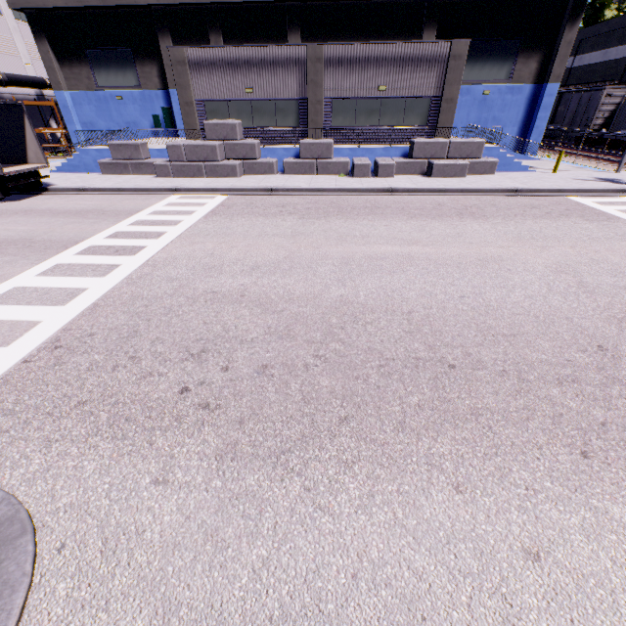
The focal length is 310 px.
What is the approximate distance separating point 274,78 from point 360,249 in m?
15.8

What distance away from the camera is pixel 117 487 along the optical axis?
11.4ft

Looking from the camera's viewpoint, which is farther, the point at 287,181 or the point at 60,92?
the point at 60,92

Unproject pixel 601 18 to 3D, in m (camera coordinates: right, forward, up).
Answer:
(33.82, 36.75, 34.63)

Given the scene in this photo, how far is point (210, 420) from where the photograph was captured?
13.8 feet

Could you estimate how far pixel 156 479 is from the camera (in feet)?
11.6

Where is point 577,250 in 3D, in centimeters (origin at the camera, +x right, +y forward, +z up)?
(771, 912, 181)

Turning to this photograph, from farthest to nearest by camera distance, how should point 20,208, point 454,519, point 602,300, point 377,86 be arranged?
point 377,86 → point 20,208 → point 602,300 → point 454,519

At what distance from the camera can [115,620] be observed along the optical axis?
2.55 metres

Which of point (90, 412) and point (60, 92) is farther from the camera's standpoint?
point (60, 92)

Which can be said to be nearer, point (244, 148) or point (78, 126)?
point (244, 148)

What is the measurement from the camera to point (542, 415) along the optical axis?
4.23 m

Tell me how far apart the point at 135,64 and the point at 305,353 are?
32405mm

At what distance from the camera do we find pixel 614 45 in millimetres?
31906

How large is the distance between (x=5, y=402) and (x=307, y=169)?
17877 millimetres

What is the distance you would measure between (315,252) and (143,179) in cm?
1477

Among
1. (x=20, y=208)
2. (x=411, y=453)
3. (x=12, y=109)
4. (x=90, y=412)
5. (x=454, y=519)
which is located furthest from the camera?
(x=12, y=109)

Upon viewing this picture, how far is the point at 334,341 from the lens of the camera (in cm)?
562

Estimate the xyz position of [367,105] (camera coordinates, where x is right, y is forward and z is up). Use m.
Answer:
(3.34, 19.25, 12.78)

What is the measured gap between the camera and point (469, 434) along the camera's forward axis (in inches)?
157

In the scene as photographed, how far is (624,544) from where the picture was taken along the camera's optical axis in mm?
2965

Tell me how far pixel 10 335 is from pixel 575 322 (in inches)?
425

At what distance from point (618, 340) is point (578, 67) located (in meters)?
49.7
